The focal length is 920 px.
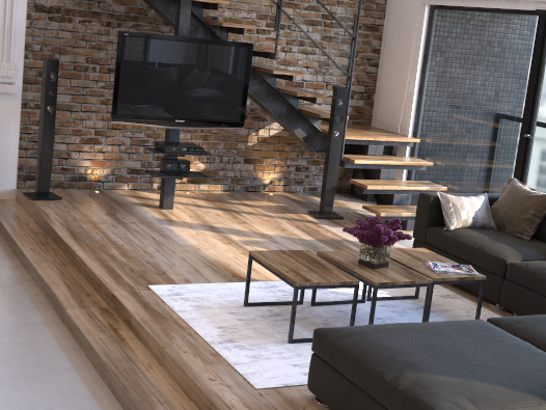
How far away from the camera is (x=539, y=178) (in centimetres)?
765

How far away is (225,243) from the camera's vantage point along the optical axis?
7132 millimetres

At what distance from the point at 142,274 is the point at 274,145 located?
3.54 m

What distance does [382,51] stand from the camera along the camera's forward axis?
9596mm

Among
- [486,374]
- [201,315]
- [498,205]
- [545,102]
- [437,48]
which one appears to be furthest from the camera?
[437,48]

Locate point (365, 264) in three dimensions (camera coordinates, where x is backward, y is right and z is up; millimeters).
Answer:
(-5496, 554, -352)

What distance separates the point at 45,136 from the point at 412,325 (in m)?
4.49

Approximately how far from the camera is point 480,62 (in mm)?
8304

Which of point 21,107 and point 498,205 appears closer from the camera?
point 498,205

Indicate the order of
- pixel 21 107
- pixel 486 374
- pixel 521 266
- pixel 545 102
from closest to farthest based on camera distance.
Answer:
pixel 486 374 → pixel 521 266 → pixel 545 102 → pixel 21 107

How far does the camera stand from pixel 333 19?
8213 millimetres

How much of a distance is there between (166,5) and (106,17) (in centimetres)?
63

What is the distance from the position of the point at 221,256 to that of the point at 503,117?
2.94 m

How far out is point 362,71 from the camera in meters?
9.59

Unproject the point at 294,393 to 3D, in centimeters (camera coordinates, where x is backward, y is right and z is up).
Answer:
(-440, 10, -90)

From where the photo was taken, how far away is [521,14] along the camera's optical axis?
7.79 metres

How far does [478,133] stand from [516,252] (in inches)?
90.8

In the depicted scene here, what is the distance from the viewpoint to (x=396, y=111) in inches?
369

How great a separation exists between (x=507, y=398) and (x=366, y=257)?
1895mm

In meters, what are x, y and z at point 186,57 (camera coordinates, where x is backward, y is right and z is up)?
(-7.70, -0.73, 1.24)

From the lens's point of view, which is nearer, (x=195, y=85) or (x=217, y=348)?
(x=217, y=348)

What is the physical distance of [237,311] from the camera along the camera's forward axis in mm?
5502

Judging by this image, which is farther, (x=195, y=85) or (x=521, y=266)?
(x=195, y=85)
